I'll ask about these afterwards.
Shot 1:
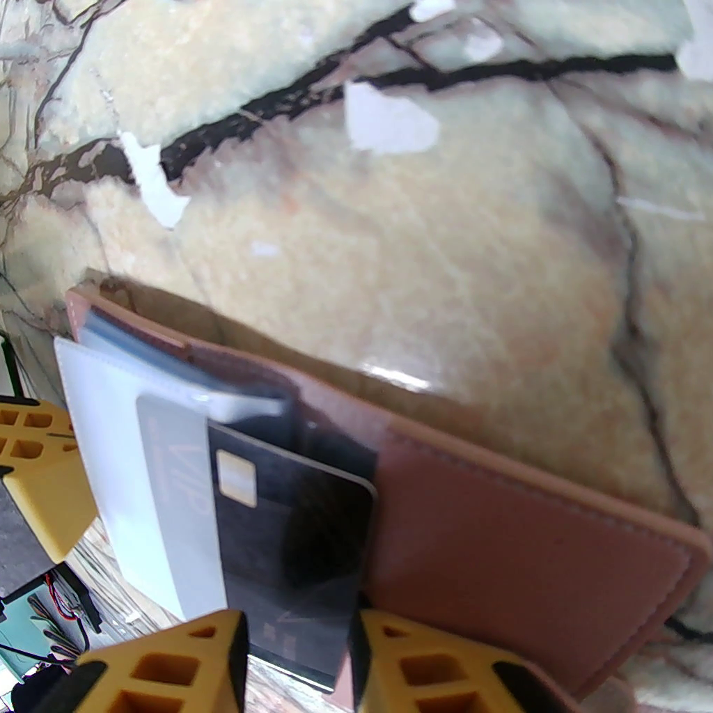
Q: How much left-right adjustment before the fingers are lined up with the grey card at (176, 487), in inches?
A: I'd say 1.2 inches to the left.
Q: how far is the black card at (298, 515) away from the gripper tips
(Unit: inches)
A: It measures 0.9 inches.
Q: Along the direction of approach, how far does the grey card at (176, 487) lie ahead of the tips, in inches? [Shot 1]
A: Around 0.7 inches to go.
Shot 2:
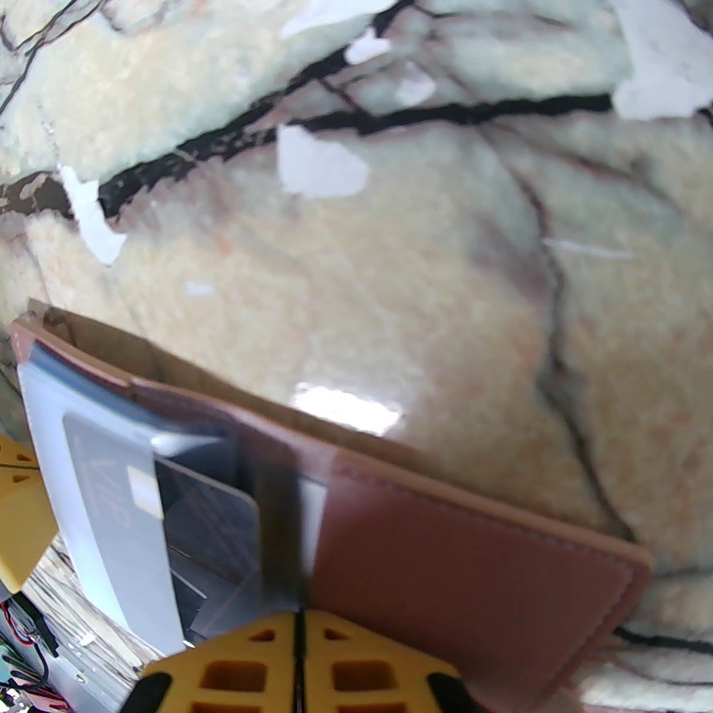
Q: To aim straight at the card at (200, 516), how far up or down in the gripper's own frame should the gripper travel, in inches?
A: Around 0.8 inches up, I think.
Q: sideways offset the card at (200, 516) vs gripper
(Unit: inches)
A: Approximately 0.9 inches to the left.
